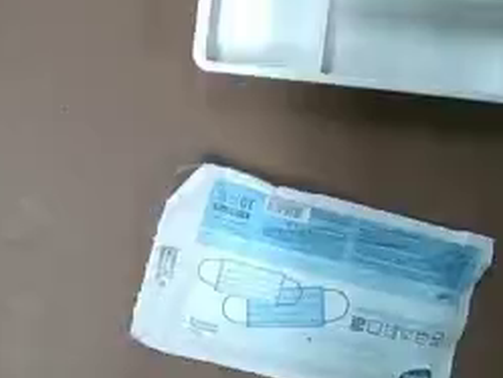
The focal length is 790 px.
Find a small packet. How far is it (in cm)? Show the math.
Pixel: (310, 290)
Endpoints: (152, 248), (461, 330)
Apparent size = √((461 − 152)² + (330 − 248)²) = 320 px
True size ≈ 23.9 cm
Depth = focal length × true size ÷ apparent size = 790 × 23.9 ÷ 320 = 59.0 cm
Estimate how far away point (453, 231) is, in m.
0.578
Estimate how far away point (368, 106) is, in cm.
57.4
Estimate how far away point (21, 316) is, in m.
0.592
